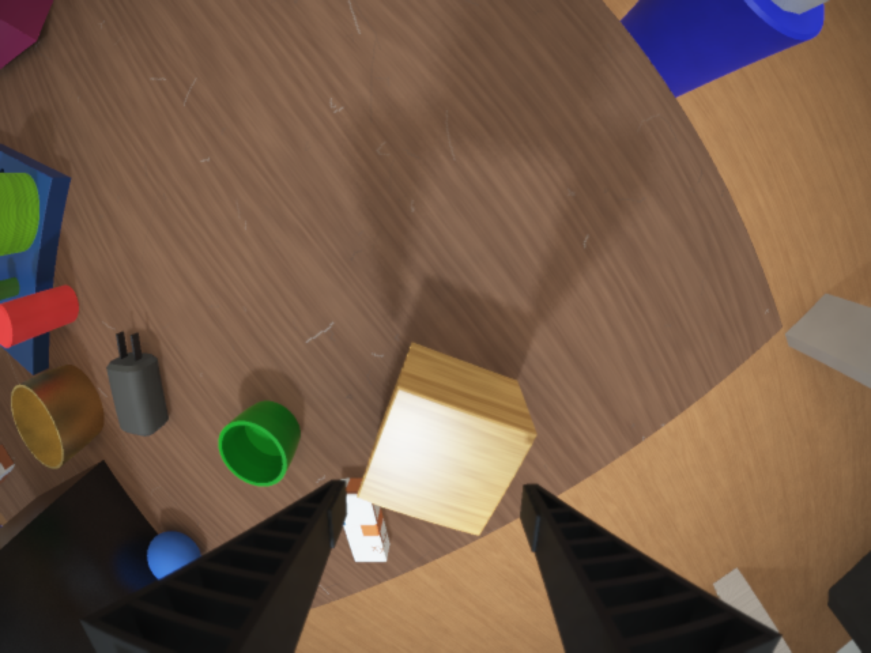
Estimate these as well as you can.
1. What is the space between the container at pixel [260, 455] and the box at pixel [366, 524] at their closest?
29 mm
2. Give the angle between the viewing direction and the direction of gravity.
15 deg
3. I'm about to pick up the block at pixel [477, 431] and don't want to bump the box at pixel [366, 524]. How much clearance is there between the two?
28 mm
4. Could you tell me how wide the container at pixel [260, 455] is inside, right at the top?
35 mm
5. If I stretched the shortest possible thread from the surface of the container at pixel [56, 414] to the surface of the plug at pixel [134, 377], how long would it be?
39 mm
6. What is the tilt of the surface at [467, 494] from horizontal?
0 deg
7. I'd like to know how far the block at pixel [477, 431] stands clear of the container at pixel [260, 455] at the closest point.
41 mm
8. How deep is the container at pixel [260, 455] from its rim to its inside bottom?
25 mm
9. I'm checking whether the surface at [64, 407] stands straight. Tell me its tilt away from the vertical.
1 deg
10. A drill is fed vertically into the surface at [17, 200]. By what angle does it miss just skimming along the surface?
0 deg
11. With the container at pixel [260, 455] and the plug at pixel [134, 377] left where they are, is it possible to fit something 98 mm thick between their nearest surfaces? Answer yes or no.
no
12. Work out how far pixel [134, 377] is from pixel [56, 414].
75 mm
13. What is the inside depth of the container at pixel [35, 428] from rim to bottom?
41 mm
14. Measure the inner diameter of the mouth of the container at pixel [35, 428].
59 mm
